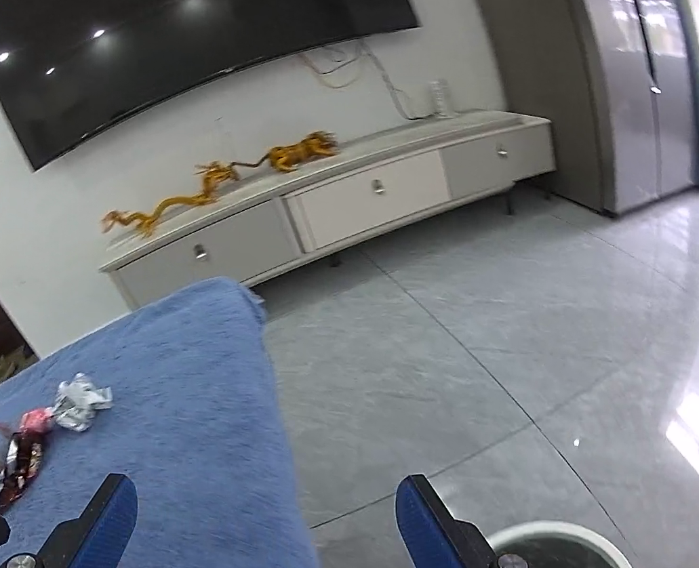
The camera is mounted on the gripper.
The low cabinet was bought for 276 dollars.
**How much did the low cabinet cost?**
276 dollars

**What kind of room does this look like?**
A living room

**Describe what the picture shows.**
A tilted view of a room with crumpled wrappers on a blue cloth surface, a round white-rimmed container on a grey tiled floor, and a low cabinet with golden animal figures beneath a wall-mounted TV.

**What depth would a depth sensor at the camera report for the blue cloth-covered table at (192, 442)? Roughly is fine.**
332 mm

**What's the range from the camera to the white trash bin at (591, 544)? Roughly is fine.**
343 mm

